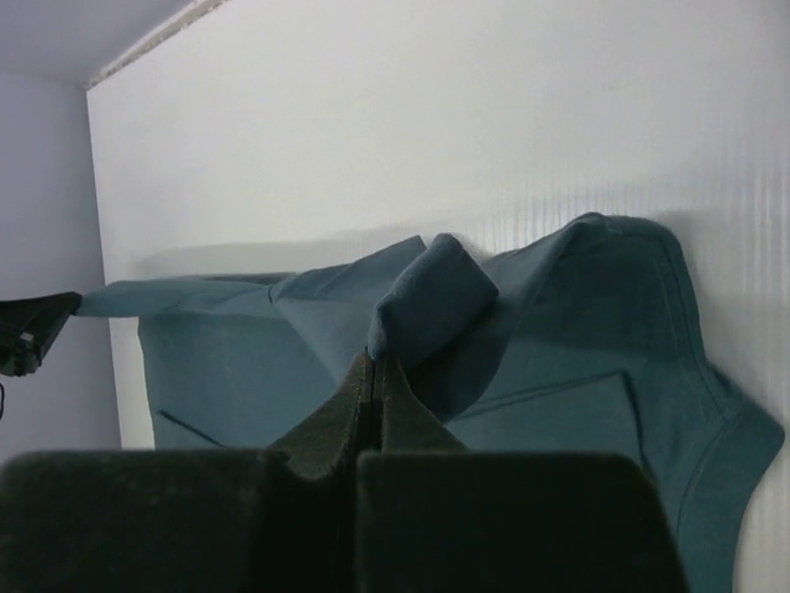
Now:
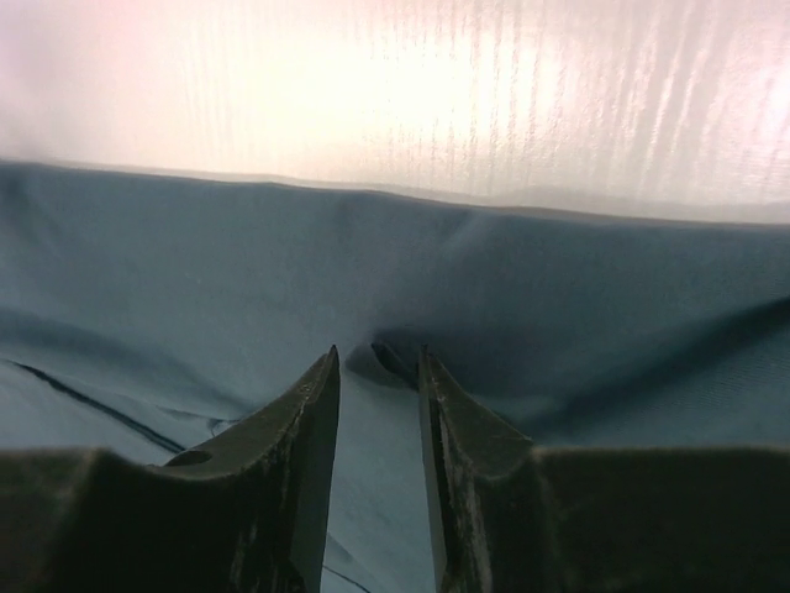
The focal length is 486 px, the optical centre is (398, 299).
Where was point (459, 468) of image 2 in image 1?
on the gripper
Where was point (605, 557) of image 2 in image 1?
on the gripper
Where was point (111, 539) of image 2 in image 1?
on the gripper
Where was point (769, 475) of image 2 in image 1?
on the gripper
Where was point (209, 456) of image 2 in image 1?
on the gripper
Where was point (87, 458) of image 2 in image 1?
on the gripper
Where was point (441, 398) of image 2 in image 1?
on the gripper
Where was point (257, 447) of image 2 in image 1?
on the gripper
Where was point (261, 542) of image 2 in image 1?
on the gripper
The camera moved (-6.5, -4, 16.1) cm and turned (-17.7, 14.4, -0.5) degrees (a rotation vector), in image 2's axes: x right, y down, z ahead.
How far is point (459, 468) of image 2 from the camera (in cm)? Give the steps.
In image 1: it moves with the camera, so can't triangulate
Estimated depth ~ 6.4 cm
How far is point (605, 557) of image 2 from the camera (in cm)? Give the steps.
In image 1: it moves with the camera, so can't triangulate
Estimated depth ~ 2.9 cm
